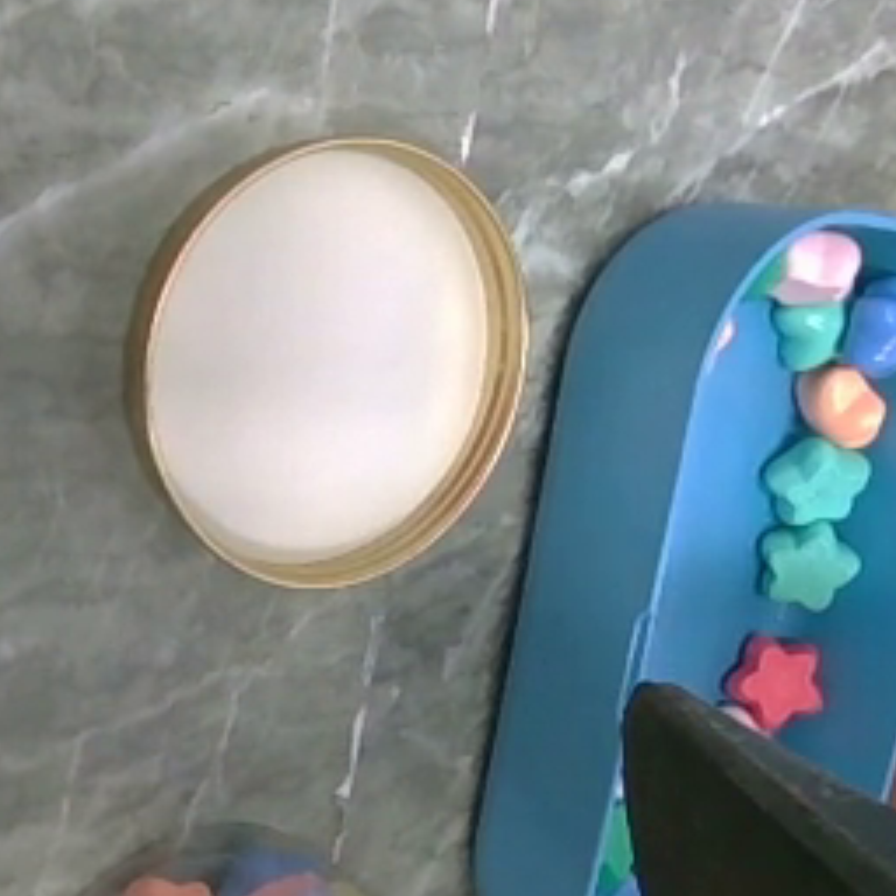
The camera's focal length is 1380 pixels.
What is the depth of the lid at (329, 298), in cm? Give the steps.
Actual size ≈ 8.6 cm
Endpoints: (329, 141), (329, 586)
Apparent size = 586 - 141 = 445 px
Distance = focal length × actual size / apparent size = 1380 × 8.6 / 445 = 26.7 cm
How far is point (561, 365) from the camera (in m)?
0.298
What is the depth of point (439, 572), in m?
0.298
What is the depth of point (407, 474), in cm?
28.1
